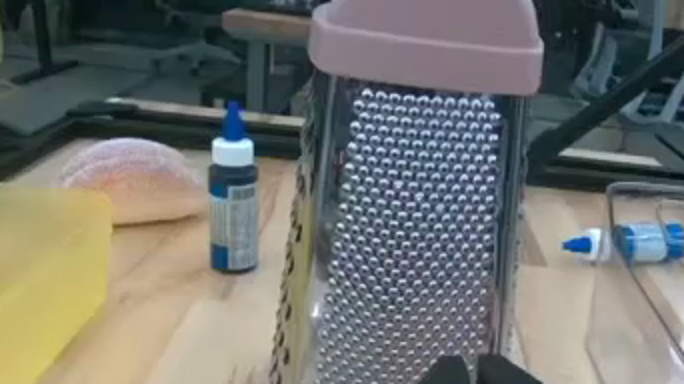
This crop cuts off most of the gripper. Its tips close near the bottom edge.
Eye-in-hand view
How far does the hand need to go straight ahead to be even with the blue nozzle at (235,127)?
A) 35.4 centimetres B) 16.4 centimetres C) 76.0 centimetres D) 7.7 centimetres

A) 35.4 centimetres

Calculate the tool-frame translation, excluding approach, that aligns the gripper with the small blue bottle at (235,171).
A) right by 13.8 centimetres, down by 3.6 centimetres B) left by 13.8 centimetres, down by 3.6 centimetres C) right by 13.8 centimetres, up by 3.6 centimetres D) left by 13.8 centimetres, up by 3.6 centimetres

B) left by 13.8 centimetres, down by 3.6 centimetres

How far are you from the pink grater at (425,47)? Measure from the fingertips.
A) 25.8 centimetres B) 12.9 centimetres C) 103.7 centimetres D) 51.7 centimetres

B) 12.9 centimetres

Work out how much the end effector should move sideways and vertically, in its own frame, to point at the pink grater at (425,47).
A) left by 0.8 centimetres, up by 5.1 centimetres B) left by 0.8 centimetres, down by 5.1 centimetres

A) left by 0.8 centimetres, up by 5.1 centimetres

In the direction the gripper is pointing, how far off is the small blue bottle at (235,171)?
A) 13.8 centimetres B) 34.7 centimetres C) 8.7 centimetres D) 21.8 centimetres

B) 34.7 centimetres

